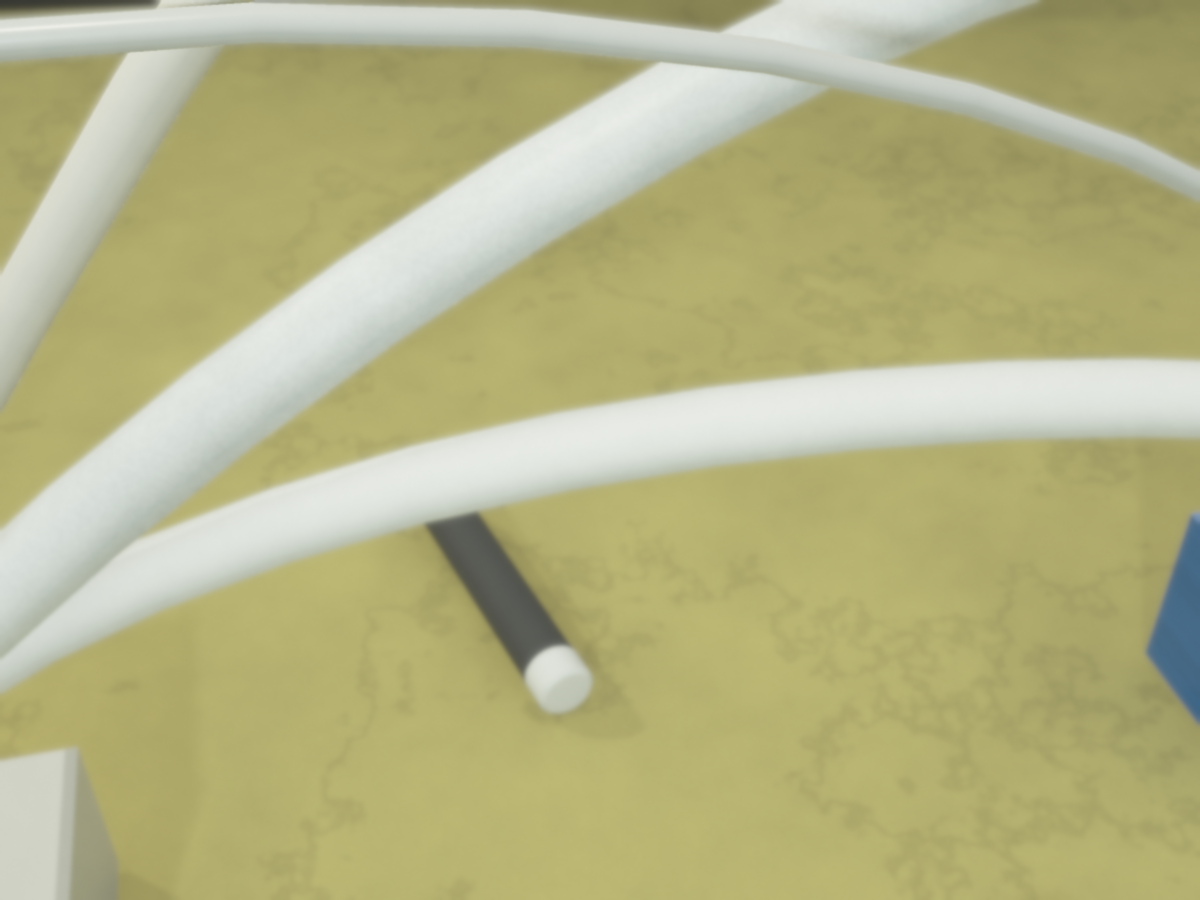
how far point x=896, y=459 from the marker near x=513, y=612
Answer in a sentence.
Answer:
The Euclidean distance from point x=896, y=459 to the marker near x=513, y=612 measures 133 millimeters.
how far point x=1131, y=775 from point x=70, y=455
Answer in a sentence.
Answer:
The Euclidean distance from point x=1131, y=775 to point x=70, y=455 measures 303 millimeters.
how far point x=335, y=566 from point x=634, y=485
Answer in a sentence.
Answer:
The Euclidean distance from point x=335, y=566 to point x=634, y=485 measures 88 millimeters.
how far point x=1098, y=362 from point x=766, y=63
Answer in a sentence.
Answer:
The Euclidean distance from point x=1098, y=362 to point x=766, y=63 measures 98 millimeters.
I need the depth offset of point x=634, y=485 relative to the marker near x=513, y=612, please. Answer in a sentence.
Answer:
The depth of point x=634, y=485 exceeds that of the marker near x=513, y=612 by 60 millimeters.
depth of point x=70, y=455
Answer in a sentence.
Answer:
The distance between the lens and point x=70, y=455 is 422 millimeters.
As seen in the photo, which lies farther from the camera: point x=335, y=566 or point x=766, y=63? Answer in a sentence.
Answer:
Of point x=335, y=566 and point x=766, y=63, the one with the larger depth is point x=335, y=566.
